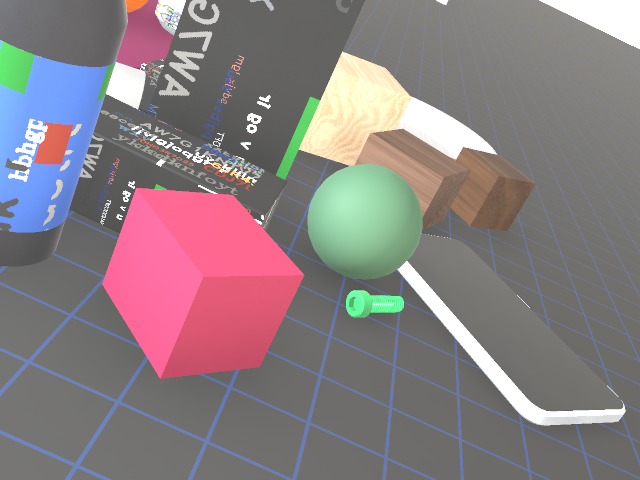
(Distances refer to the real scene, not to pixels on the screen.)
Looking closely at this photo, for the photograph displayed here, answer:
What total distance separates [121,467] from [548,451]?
0.610ft

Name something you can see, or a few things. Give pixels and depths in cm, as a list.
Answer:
- ball (365,221): 34.7 cm
- cube (490,190): 51.4 cm

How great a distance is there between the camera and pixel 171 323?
9.99 inches

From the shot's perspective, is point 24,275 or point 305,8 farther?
point 305,8

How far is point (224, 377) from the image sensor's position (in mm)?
273

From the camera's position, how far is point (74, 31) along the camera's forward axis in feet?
0.78

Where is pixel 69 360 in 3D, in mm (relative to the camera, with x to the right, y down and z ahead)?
(-81, 39, 248)

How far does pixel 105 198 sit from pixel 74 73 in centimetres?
8.4

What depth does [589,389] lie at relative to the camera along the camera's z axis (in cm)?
36.8

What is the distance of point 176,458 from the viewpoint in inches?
9.08

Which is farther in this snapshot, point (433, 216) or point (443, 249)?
point (433, 216)

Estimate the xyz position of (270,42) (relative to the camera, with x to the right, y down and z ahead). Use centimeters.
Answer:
(-2.2, -8.9, 34.3)

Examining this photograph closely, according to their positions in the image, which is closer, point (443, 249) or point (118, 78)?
point (118, 78)

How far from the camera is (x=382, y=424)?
0.947ft

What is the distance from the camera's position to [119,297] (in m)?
0.28

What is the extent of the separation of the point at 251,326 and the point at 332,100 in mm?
263

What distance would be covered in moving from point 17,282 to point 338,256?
0.476 feet

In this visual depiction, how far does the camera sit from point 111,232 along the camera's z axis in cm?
32.5
